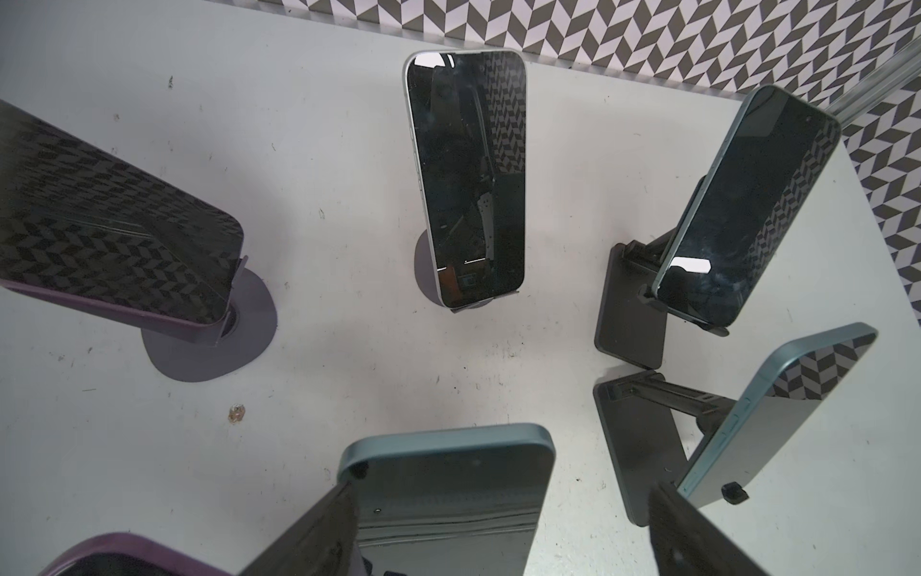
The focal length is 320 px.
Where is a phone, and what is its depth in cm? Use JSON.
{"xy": [782, 138], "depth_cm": 22.4}
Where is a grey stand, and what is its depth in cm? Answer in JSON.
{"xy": [187, 363], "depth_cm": 23.6}
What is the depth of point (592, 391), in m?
0.304
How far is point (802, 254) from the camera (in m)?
0.430
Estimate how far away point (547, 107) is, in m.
0.398
